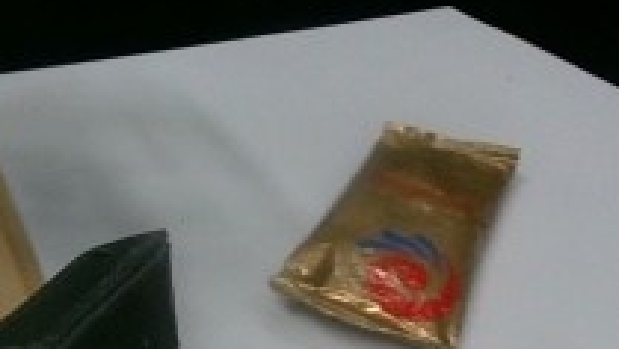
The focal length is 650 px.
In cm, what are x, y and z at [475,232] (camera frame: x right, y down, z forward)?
(9.4, 3.3, 35.7)

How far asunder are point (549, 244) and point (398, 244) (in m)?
0.106

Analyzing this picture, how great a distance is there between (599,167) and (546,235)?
10.5cm

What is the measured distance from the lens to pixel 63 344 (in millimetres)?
68

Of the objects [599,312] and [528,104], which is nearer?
[599,312]

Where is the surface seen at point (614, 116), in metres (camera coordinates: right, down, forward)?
(0.255, -0.049, 0.524)

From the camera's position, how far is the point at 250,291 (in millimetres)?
337

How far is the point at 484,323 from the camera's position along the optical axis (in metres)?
0.318

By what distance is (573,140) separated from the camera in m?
0.486

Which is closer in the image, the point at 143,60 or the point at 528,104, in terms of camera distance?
the point at 528,104

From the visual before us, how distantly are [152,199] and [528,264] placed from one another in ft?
0.757

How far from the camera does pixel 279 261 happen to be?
1.174 ft

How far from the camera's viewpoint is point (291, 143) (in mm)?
472

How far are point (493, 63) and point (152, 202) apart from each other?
1.178 feet

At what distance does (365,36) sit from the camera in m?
0.655

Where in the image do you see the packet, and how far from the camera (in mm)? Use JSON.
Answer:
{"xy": [407, 241], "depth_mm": 335}

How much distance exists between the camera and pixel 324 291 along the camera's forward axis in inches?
12.11
